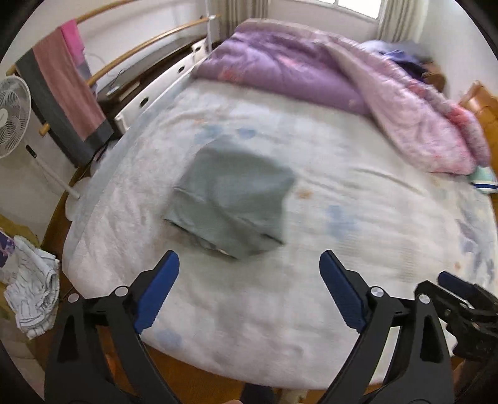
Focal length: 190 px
[request] Give a pixel on a grey garment, and its distance along the optical axis in cm.
[reply] (230, 199), 36.5 cm
[request] Give the pixel coordinates of the big purple quilt.
[reply] (311, 65)
[request] Locate the whole bed with one point.
[reply] (358, 224)
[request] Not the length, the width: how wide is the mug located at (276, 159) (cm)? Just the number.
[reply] Mug not visible
